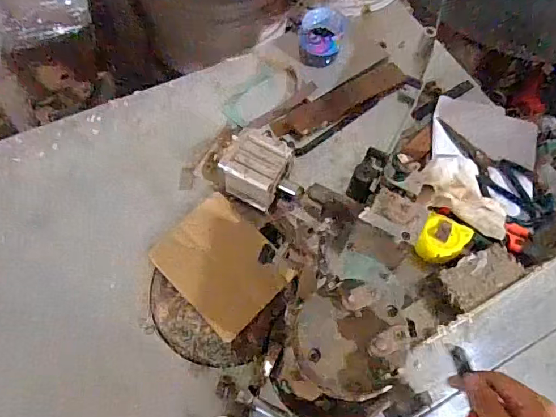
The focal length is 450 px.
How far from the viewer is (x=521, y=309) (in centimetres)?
61.6

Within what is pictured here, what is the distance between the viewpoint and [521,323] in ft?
2.006

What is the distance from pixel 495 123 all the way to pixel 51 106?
1.293m

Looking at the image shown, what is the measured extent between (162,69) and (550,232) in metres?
1.407

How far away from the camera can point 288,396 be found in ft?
1.858

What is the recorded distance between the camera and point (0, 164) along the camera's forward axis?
69.7cm

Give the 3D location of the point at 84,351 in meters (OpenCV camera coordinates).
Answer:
(-0.245, 0.181, 0.573)

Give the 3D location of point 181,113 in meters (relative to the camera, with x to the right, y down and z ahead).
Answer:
(-0.158, -0.156, 0.738)

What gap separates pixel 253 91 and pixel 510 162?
0.436 m

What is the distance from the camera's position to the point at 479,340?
0.609 meters

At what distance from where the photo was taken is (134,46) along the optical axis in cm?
155.2

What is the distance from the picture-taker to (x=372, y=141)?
0.740 metres

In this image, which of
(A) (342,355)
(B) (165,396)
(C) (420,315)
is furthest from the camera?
(C) (420,315)

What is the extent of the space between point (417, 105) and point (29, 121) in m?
1.200

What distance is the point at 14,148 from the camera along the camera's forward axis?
2.331 feet

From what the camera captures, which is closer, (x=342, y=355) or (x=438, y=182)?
(x=342, y=355)

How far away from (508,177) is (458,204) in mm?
136

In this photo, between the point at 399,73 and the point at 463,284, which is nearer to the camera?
the point at 463,284

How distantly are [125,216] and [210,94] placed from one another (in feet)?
0.830

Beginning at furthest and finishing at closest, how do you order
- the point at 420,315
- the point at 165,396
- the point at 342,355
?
the point at 420,315 > the point at 165,396 > the point at 342,355

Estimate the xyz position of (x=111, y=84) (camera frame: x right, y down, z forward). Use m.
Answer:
(-0.575, -0.431, 1.563)

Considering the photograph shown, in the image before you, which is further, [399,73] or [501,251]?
[399,73]

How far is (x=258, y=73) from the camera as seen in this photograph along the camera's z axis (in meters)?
0.795
